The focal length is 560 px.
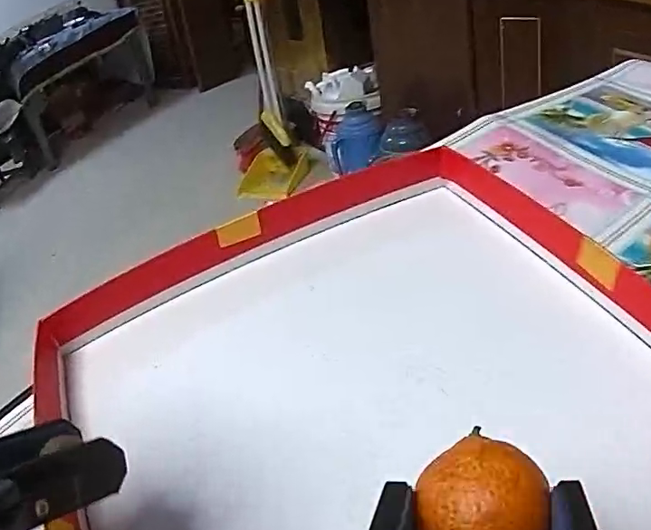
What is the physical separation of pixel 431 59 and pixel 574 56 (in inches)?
15.15

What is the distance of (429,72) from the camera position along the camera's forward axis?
4.813 ft

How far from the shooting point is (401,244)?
0.976ft

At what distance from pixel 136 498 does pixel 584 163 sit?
0.33m

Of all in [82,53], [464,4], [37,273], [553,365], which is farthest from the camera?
[82,53]

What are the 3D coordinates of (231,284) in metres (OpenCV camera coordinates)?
(-0.051, 0.009, 0.300)

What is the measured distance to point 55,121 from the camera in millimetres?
3454

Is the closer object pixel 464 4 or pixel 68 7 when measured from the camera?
pixel 464 4

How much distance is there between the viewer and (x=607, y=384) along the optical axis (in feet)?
0.65

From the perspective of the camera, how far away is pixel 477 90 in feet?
4.48

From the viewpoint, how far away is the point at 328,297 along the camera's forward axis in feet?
0.90

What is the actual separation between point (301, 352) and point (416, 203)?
0.418 ft

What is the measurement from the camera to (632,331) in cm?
21.6

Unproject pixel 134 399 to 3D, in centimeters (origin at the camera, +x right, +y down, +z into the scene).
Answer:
(-9.3, 5.8, 24.8)

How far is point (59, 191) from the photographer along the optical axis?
2800 mm

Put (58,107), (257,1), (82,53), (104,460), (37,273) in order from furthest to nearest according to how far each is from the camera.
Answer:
(58,107), (82,53), (37,273), (257,1), (104,460)

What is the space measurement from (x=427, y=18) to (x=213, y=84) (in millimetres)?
2478

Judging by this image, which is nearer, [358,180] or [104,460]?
[104,460]

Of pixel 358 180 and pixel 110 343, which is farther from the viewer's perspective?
pixel 358 180

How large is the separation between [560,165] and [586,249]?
0.14 metres

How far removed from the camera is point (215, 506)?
193 millimetres

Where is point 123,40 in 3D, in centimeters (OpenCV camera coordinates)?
(-135.5, -143.8, 321.1)

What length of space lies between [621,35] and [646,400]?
1.19 meters
